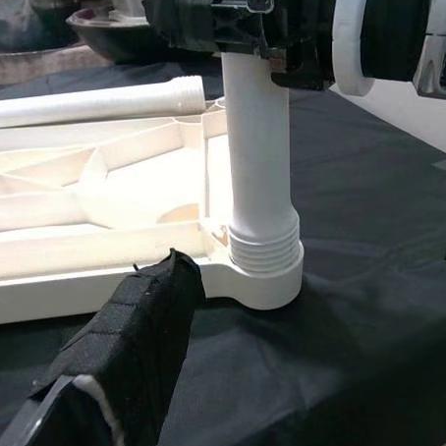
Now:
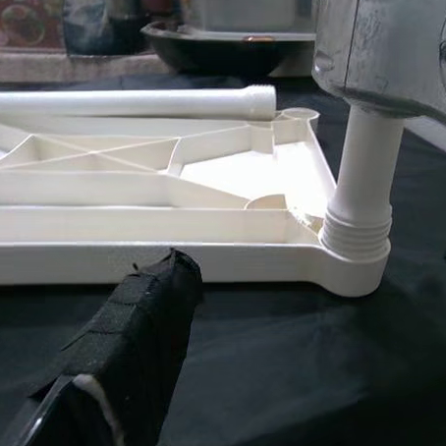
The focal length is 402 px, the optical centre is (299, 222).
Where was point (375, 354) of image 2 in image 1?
[292, 370]
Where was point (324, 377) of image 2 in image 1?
[236, 405]
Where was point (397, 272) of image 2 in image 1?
[323, 272]
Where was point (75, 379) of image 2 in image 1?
on the gripper
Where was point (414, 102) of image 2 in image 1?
moved
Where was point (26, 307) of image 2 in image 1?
out of view
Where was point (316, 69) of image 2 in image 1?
moved
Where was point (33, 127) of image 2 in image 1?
out of view
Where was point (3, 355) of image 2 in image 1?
out of view
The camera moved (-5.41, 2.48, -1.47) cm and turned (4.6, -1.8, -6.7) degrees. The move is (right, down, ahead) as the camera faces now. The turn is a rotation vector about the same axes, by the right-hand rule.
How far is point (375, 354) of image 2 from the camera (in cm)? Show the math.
In image 1: (292, 370)
Lens distortion: small
With the camera's turn undone = (292, 370) rotated by (-4.6, 1.8, 6.7) degrees = (285, 406)
Shift in x = 285 − 375 = -90 px
Pixels from centre = 285 − 299 = -14 px
Depth = (focal length × move right − pixels from centre × move ahead) / shift = (402 × (-5.41) − (-14) × (-1.47)) / (-90) = (-2174.82 − 20.58) / (-90) = -2195.4 / (-90) = 24.4 cm
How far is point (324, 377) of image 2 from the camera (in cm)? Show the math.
In image 1: (236, 405)
Lens distortion: small
With the camera's turn undone = (236, 405) rotated by (-4.6, 1.8, 6.7) degrees = (223, 436)
Shift in x = 223 − 324 = -101 px
Pixels from centre = 223 − 299 = -76 px
Depth = (focal length × move right − pixels from centre × move ahead) / shift = (402 × (-5.41) − (-76) × (-1.47)) / (-101) = (-2174.82 − 111.72) / (-101) = -2286.54 / (-101) = 22.6 cm
